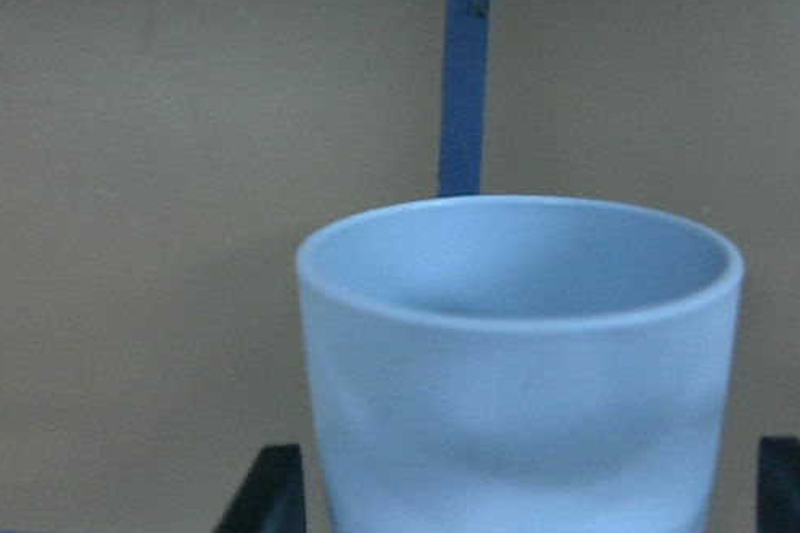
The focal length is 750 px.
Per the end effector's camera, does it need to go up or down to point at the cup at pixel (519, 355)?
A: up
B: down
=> A
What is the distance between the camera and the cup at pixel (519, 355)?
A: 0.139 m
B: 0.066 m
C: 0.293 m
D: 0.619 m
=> A
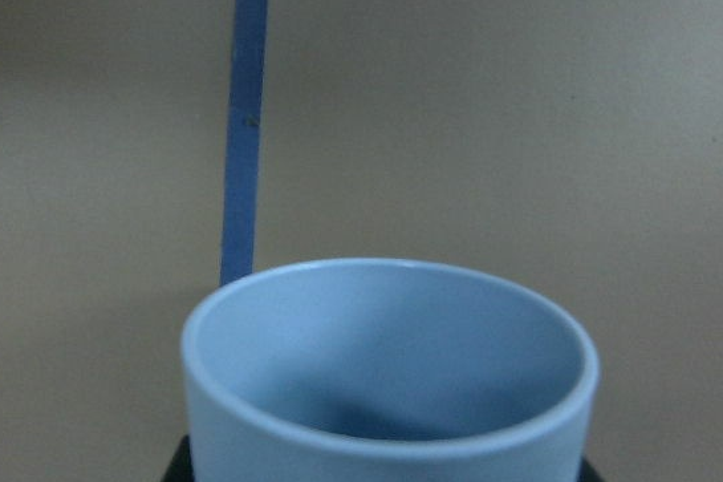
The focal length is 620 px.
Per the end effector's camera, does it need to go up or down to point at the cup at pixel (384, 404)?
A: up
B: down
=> A
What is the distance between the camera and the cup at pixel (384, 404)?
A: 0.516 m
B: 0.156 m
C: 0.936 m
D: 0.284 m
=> B
